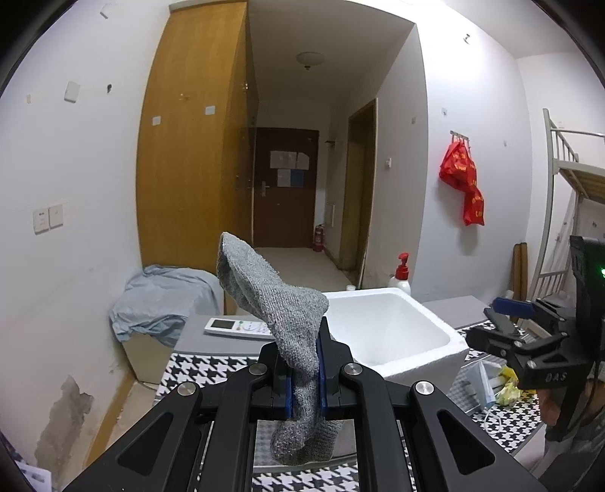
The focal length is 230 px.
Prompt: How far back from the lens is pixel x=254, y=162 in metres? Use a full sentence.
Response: Measured from the camera, pixel x=254, y=162 is 3.53 m away.

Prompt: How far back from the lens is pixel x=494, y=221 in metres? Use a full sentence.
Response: Measured from the camera, pixel x=494, y=221 is 1.48 m away.

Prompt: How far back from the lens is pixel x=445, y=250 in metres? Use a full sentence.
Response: Measured from the camera, pixel x=445, y=250 is 1.48 m away.

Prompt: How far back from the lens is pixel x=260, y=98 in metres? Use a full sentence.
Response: Measured from the camera, pixel x=260, y=98 is 3.15 m away.

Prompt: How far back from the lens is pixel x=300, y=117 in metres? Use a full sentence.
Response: Measured from the camera, pixel x=300, y=117 is 3.37 m away.

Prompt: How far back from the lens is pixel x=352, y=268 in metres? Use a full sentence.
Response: Measured from the camera, pixel x=352, y=268 is 3.08 m away.

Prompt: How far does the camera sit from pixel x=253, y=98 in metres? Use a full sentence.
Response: The distance from the camera to pixel x=253, y=98 is 2.44 m.

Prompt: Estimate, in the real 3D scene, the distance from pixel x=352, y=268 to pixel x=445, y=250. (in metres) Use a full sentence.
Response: The straight-line distance between pixel x=352, y=268 and pixel x=445, y=250 is 1.66 m.

